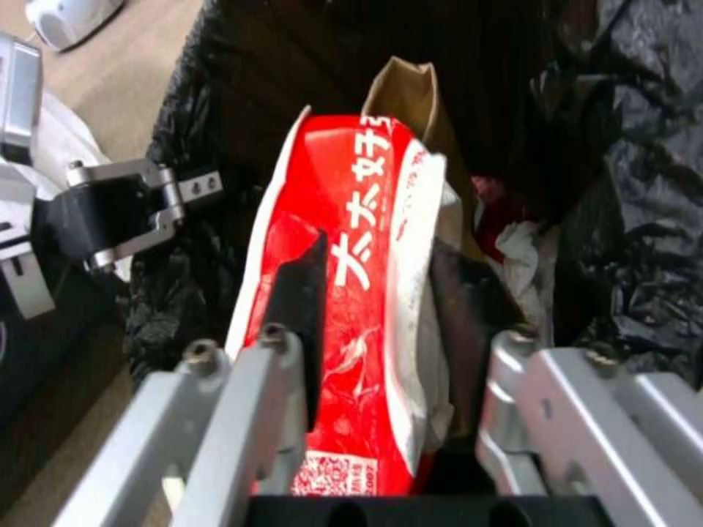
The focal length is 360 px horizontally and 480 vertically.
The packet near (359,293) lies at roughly 13.9 centimetres from the camera.
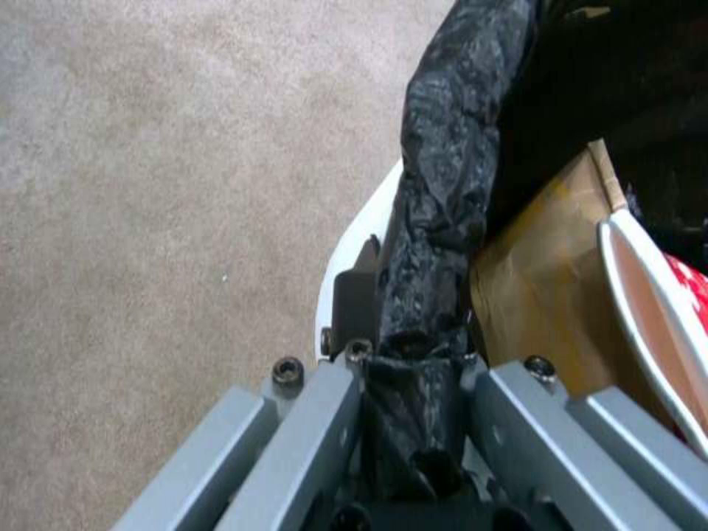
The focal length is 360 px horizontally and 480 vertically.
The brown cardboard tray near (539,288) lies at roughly 15.2 centimetres from the camera.
